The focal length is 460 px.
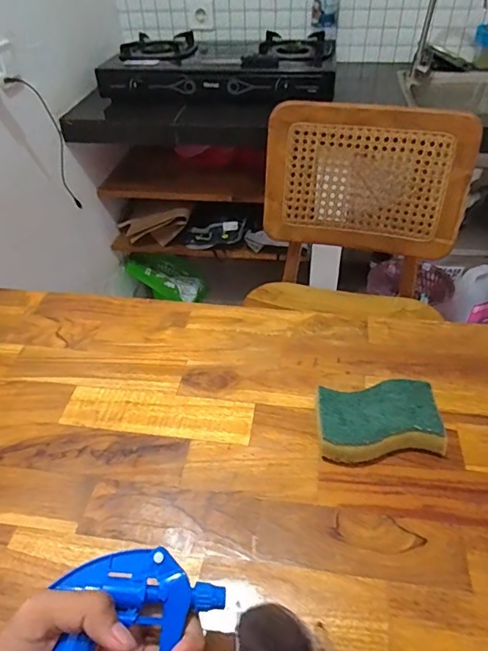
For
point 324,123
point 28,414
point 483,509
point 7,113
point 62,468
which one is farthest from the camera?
point 7,113

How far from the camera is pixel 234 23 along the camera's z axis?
5.338ft

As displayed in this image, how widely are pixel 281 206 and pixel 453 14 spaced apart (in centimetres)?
111.0

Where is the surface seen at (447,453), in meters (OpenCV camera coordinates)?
(0.184, 0.116, 0.417)

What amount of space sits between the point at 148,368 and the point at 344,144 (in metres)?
0.614

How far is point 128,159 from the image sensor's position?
5.225 ft

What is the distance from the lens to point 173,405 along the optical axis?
468mm

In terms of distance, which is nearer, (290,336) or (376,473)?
(376,473)

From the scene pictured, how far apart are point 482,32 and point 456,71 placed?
0.137 metres

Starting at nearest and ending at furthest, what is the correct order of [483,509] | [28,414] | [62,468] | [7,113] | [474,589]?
[474,589], [483,509], [62,468], [28,414], [7,113]

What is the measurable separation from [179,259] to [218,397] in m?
1.520

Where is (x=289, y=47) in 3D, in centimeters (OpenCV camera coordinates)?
(13.9, -84.6, 140.5)

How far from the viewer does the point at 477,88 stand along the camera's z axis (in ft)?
4.807

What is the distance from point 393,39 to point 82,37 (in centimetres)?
102.1

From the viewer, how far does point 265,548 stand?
0.362 meters

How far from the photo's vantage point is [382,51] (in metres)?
1.584

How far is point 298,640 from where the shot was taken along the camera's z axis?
290mm

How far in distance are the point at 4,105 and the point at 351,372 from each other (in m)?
1.032

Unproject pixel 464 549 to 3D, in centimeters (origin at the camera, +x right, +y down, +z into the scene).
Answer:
(17.1, 17.4, 35.8)

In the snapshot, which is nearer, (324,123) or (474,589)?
(474,589)

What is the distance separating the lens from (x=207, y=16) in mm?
1627

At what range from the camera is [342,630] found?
0.320 metres
